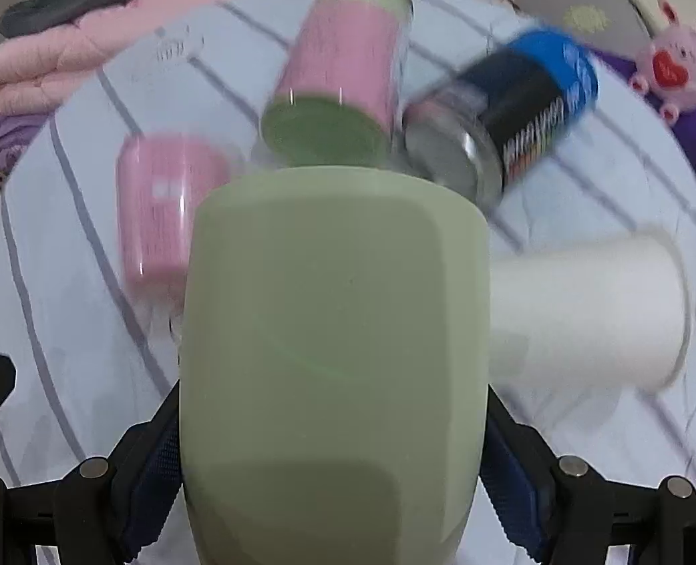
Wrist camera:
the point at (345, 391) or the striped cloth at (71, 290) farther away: striped cloth at (71, 290)
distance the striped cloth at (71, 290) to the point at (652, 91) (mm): 677
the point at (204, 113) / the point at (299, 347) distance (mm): 235
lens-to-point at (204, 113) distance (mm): 249
